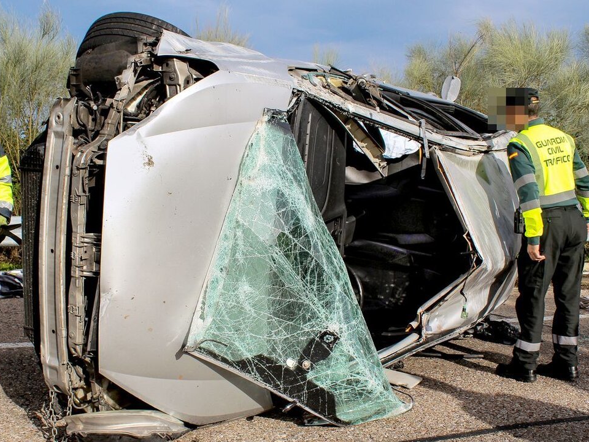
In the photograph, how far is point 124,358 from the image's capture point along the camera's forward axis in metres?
2.65

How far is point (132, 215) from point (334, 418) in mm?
1370

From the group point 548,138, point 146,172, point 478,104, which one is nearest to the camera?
point 146,172

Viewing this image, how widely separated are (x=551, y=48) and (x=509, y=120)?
7.85m

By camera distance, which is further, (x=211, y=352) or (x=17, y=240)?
(x=17, y=240)

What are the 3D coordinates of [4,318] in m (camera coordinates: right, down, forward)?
(-2.45, 0.83, 5.37)

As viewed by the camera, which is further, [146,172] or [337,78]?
[337,78]

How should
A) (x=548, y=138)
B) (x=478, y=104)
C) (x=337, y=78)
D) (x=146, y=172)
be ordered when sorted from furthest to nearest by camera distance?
(x=478, y=104) > (x=548, y=138) > (x=337, y=78) > (x=146, y=172)

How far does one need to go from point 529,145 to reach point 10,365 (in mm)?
3657

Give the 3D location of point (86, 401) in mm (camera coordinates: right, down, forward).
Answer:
(-915, 793, 2807)

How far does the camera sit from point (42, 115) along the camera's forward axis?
8838mm

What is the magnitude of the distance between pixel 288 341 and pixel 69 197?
3.75ft

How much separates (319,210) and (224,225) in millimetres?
714

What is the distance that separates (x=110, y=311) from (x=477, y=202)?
2325 mm

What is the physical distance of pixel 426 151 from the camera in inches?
143

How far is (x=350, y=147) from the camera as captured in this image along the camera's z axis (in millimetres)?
4278

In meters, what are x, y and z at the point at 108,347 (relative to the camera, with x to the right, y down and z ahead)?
(-0.77, 0.52, 2.63)

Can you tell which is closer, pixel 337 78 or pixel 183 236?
pixel 183 236

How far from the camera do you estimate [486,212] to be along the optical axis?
3.99 m

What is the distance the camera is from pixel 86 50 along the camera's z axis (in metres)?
3.43

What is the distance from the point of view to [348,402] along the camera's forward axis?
9.99 ft

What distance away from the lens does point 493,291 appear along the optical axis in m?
4.18

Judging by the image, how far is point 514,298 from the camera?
7.03m
